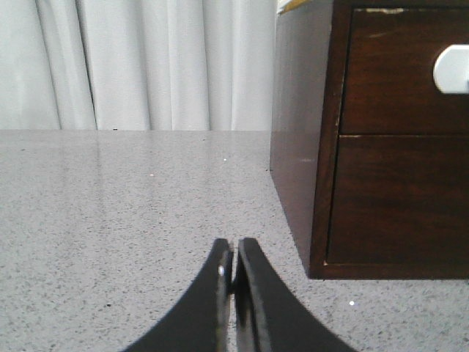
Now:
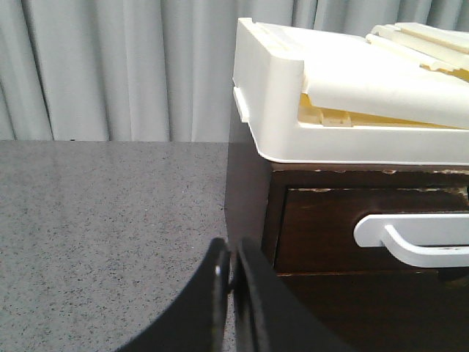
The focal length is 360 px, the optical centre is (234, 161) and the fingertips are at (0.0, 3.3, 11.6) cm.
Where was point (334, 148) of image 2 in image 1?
out of view
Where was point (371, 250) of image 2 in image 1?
[457, 100]
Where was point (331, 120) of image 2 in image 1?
out of view
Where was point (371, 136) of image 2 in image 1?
out of view
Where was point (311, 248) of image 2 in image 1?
[382, 98]
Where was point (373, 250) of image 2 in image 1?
[459, 100]
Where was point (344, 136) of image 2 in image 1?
out of view
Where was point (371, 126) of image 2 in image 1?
out of view
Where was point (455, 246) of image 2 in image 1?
out of view
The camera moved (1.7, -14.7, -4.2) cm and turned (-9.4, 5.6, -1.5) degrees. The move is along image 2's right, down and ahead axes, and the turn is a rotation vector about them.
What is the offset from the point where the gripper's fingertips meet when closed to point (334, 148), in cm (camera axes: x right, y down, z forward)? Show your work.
Same point in image 1: out of view, so can't triangulate
Estimated depth ~ 25.4 cm
Right of the camera = (x - centre x) * depth / focal length = (334 - 234) * 25.4 / 360 = 7.1 cm
Down from the camera = (y - centre y) * depth / focal length = (148 - 161) * 25.4 / 360 = -0.9 cm
Offset = (right, down, depth) - fingertips = (7.1, -0.9, 25.4) - (0.0, 3.3, 11.6) = (7.1, -4.2, 13.8) cm
Between the fingers? no
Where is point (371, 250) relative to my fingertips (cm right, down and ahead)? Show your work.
Same point in image 1: (457, 100)
Lens distortion: small
Corrected for the turn = (457, 100) rotated by (9.4, -5.6, 1.5) degrees = (421, 48)
Disparity in y = 48 - 250 = -202 px
Pixels from centre = 48 - 161 = -113 px
Depth = (focal length * move down - pixels from centre * move ahead) / disparity = (360 * (-14.7) - (-113) * (-4.2)) / (-202) = (-5292 - 474.6) / (-202) = -5766.6 / (-202) = 28.5 cm
Right of the camera ~ 10.7 cm
Down from the camera ~ 7.0 cm
Offset = (right, down, depth) - fingertips = (10.7, 7.0, 28.5) - (0.0, 3.3, 11.6) = (10.7, 3.7, 16.9) cm
Between the fingers? no
